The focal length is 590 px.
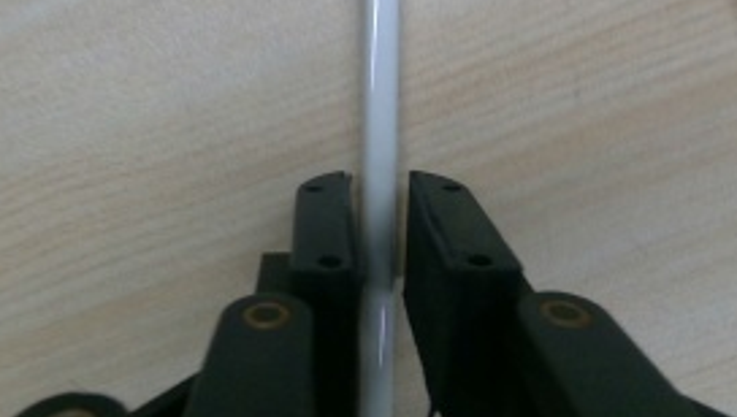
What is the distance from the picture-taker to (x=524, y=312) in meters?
0.072

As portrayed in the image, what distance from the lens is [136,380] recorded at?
0.376ft

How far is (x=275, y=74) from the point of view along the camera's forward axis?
0.109 metres

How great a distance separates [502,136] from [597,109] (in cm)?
1.9

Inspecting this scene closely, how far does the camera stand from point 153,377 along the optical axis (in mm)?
115

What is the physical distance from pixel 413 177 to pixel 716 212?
6.2 centimetres

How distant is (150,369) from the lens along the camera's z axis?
0.376 feet

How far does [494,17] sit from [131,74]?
69mm

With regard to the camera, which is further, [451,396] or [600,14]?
[600,14]

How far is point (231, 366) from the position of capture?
61mm

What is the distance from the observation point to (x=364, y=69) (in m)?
0.110

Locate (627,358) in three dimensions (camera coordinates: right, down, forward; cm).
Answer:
(2.7, 1.6, 6.5)

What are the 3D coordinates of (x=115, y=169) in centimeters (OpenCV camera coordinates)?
(-4.8, -0.8, 10.9)

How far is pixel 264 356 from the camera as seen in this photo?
6.3 centimetres

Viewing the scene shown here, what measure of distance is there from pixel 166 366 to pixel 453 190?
6.7cm

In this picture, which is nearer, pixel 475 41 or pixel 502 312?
pixel 502 312

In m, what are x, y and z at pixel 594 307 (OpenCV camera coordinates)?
(0.028, 0.012, 0.074)

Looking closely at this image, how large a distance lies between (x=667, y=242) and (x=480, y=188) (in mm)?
39

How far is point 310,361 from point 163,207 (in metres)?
0.061

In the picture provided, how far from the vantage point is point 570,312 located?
0.240 feet

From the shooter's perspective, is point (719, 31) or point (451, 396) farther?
point (719, 31)
